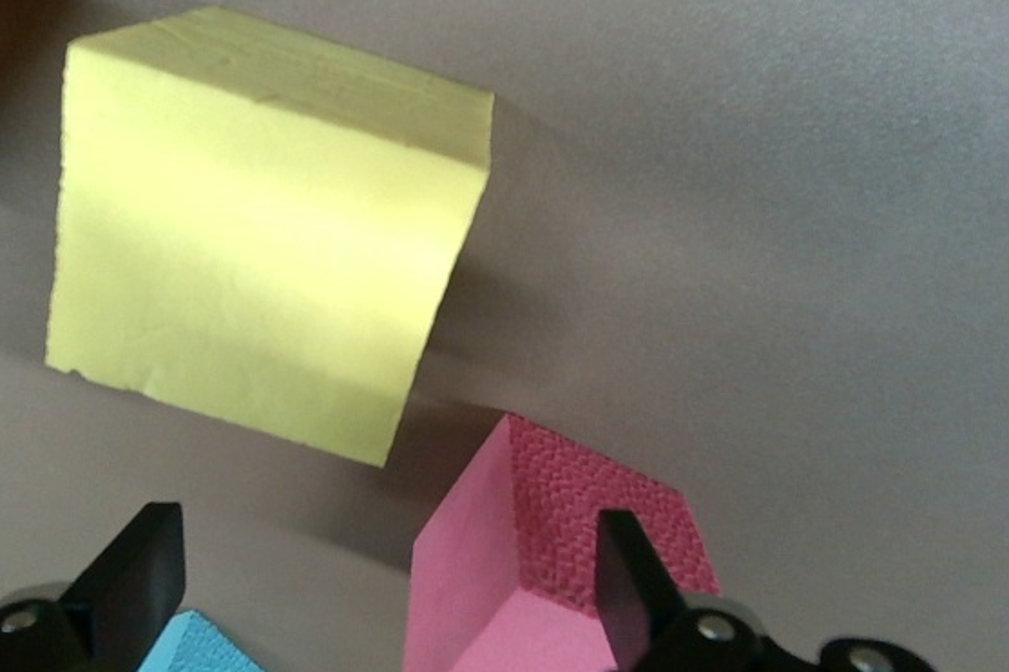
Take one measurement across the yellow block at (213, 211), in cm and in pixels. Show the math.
Real size ≈ 6.2 cm
Opposite edges: (62, 166), (449, 283)
Apparent size = √((449 − 62)² + (283 − 166)²) = 404 px
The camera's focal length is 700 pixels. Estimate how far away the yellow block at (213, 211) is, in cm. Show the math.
Distance from the camera = focal length × real size ÷ apparent size = 700 × 6.2 ÷ 404 = 10.7 cm
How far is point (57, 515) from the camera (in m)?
0.23
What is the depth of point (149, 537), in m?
0.13
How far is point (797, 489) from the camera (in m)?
0.20
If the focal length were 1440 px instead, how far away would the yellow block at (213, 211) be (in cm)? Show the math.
Distance from the camera = focal length × real size ÷ apparent size = 1440 × 6.2 ÷ 404 = 22.1 cm
